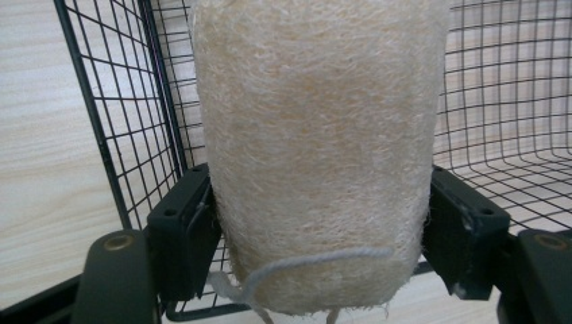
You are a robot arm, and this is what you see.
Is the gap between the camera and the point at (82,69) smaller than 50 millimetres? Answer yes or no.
no
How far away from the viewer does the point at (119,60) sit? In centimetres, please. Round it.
16 centimetres
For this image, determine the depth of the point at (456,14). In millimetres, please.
186 millimetres
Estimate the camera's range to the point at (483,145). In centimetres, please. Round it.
21 centimetres
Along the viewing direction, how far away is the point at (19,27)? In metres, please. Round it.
0.15 metres
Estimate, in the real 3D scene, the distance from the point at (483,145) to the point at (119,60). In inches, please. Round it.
10 inches
